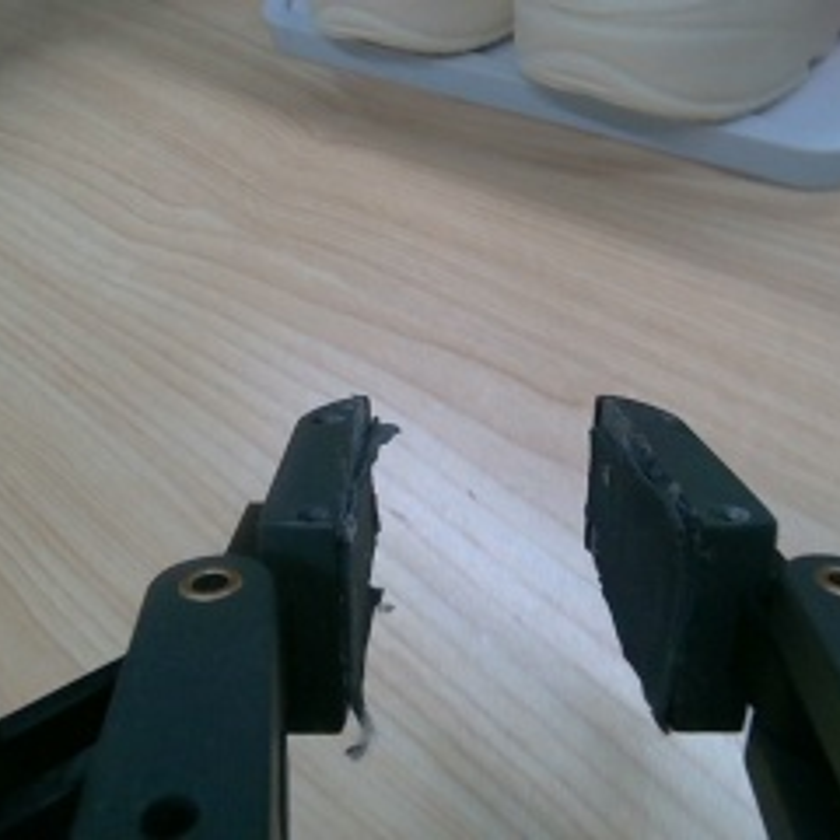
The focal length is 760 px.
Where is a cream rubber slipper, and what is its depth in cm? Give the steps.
Location: (687, 61)
Edges: (519, 59), (817, 59)
Size in the image = 817 - 519 = 298 px
Real size ≈ 8.2 cm
Depth = focal length * real size / size in the image = 760 * 8.2 / 298 = 20.9 cm
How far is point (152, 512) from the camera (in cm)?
19.2
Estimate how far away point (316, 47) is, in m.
0.290
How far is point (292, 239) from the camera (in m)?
0.240
